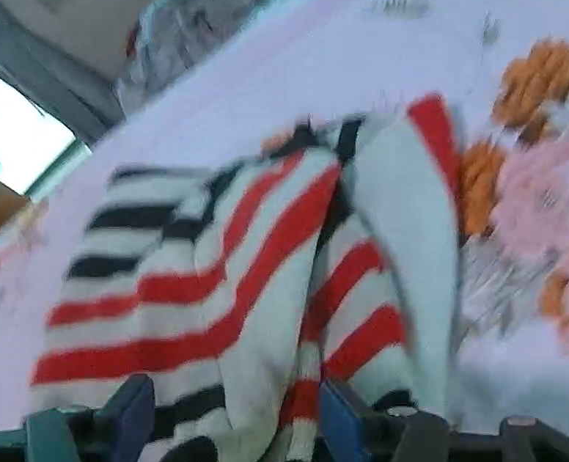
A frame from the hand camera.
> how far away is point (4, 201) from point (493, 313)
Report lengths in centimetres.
About 283 cm.
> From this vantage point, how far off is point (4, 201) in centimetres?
About 257 cm.
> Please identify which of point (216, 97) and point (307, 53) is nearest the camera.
Point (307, 53).
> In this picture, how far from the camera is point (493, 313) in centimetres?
About 20 cm.
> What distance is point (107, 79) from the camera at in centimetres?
About 199 cm.
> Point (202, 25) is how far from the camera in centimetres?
About 129 cm.
